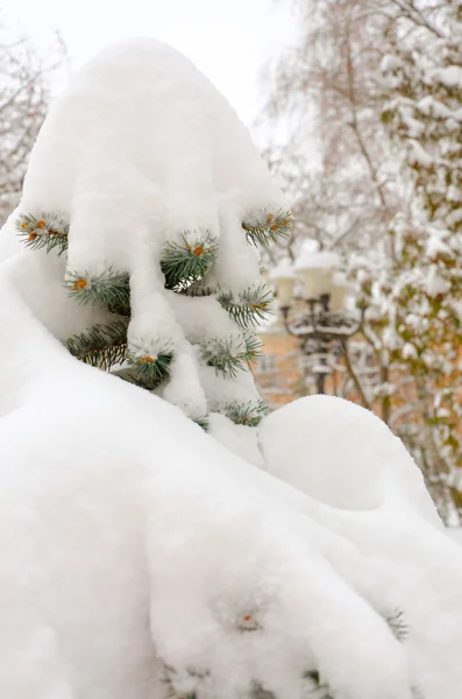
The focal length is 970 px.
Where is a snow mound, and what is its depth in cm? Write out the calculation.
Pixel: (343, 456)
Endpoints: (264, 421), (434, 507)
Span in the image = √((434 - 264)² + (507 - 421)²) = 191 px
Actual span ≈ 41.6 cm
Depth = focal length × actual span / span in the image = 970 × 41.6 / 191 = 211.3 cm
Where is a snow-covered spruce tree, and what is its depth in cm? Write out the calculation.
Pixel: (158, 247)
Endpoints: (99, 65), (235, 422)
Span in the image = √((235 - 99)² + (422 - 65)²) = 382 px
Actual span ≈ 81.1 cm
Depth = focal length × actual span / span in the image = 970 × 81.1 / 382 = 205.9 cm
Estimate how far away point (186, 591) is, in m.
1.60
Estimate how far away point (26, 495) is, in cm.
162.1
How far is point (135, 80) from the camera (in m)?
2.12
